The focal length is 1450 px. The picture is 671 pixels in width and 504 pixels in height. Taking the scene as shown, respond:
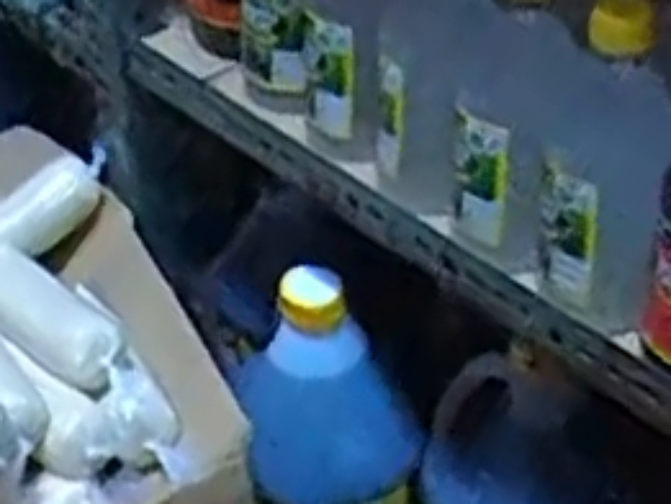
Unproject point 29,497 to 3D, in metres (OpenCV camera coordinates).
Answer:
(-0.183, 0.147, 0.867)

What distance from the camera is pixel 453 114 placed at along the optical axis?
747 mm

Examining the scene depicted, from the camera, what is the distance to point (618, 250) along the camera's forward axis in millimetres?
686

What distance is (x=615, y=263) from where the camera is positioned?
0.689 m

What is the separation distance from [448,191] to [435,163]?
0.68 inches

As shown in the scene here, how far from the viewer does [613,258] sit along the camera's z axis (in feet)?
2.265

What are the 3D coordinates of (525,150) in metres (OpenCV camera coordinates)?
(0.092, -0.050, 0.709)

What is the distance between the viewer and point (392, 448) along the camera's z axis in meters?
0.945

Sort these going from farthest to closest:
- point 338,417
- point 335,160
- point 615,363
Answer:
point 338,417 > point 335,160 > point 615,363

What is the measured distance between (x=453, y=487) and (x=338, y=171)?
266mm

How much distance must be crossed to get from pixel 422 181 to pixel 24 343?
0.293 m

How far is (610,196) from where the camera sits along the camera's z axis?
682 mm

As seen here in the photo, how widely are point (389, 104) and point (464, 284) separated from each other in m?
0.107

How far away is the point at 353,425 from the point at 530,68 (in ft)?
1.060

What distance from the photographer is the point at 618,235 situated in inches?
26.86

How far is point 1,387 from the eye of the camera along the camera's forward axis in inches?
33.33

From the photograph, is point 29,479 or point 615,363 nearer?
point 615,363

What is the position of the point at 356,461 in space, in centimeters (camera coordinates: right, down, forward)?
(1.3, 13.5, 94.4)

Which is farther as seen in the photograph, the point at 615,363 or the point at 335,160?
the point at 335,160

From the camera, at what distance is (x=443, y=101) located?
29.62 inches

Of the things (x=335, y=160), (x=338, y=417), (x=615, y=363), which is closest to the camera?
(x=615, y=363)

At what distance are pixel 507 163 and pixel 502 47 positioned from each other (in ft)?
0.188
